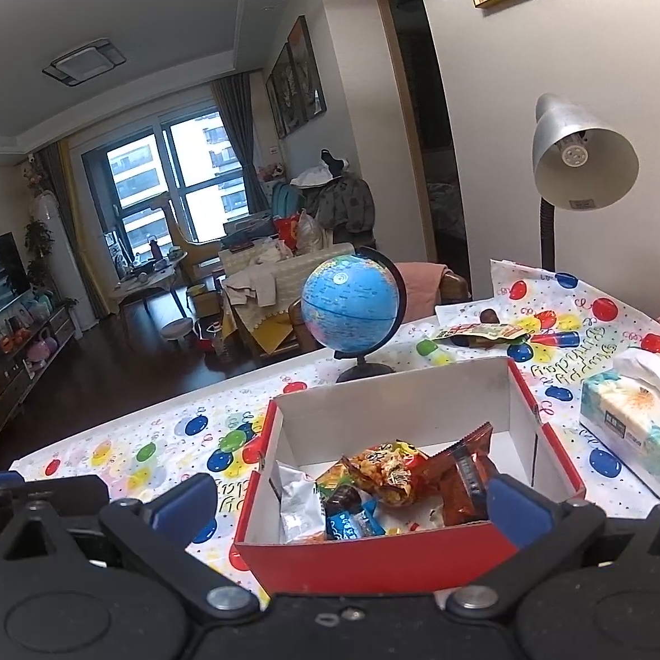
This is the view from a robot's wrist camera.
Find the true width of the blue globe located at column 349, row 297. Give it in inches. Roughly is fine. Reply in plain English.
The blue globe located at column 349, row 297 is roughly 5 in across.

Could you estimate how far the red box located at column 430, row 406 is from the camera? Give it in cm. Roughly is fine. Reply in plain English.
The camera is separated from the red box located at column 430, row 406 by 49 cm.

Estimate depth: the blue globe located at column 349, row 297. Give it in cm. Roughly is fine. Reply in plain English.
The blue globe located at column 349, row 297 appears at a camera distance of 53 cm.

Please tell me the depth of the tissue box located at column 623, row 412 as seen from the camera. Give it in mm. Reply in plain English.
From the viewpoint of this photo, the tissue box located at column 623, row 412 is 384 mm away.

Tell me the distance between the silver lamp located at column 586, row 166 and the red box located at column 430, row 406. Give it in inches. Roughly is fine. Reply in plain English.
A straight line from the silver lamp located at column 586, row 166 to the red box located at column 430, row 406 would be 15 in long.

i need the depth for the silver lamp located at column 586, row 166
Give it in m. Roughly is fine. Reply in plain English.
The z-distance from the camera to the silver lamp located at column 586, row 166 is 0.42 m.

